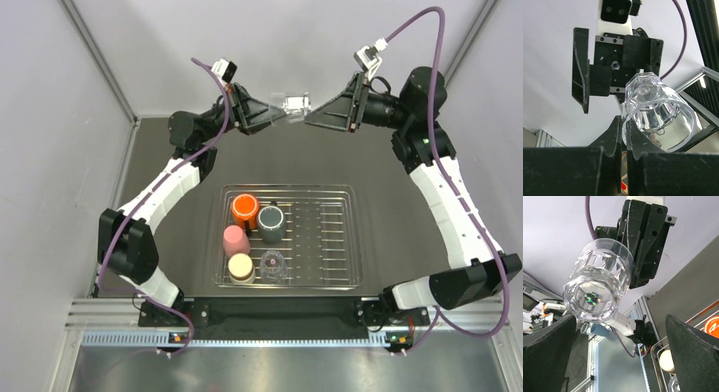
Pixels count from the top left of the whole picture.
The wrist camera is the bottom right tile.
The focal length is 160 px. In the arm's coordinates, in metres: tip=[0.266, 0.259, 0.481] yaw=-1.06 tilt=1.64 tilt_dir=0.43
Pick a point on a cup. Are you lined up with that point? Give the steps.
Cup: pixel (598, 283)
Spot straight below the gripper: (620, 317)
Gap right in the image ≈ 0.016 m (as if seen from straight overhead; perspective puts the point's pixel left of the landing spot)
Gap up in the image ≈ 0.001 m
Image right, in the arm's axes = (cos(yaw), sin(yaw)) = (cos(-1.06), sin(-1.06)) = (0.489, -0.872)
Image up, in the arm's axes = (-sin(yaw), cos(yaw)) = (0.872, 0.489)
Move = gap right × image right + gap up × image up = 0.016 × (0.489, -0.872) + 0.001 × (0.872, 0.489) = (0.009, -0.013) m
New position = tip + move = (0.266, 0.259) + (0.009, -0.013) = (0.275, 0.246) m
Distance to move = √(0.009² + (-0.013)²) = 0.016 m
Lined up (within 0.02 m)? 0.016 < 0.02, so yes
